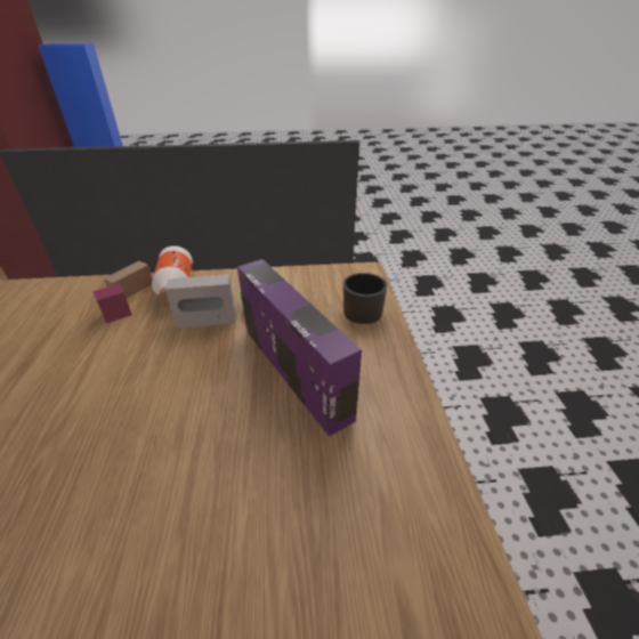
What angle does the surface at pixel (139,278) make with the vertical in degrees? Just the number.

0

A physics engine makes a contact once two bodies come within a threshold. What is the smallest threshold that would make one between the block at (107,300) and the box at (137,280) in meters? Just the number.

0.018

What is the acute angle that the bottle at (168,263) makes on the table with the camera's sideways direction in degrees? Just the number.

79

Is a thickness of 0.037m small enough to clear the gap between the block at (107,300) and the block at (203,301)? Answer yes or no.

yes

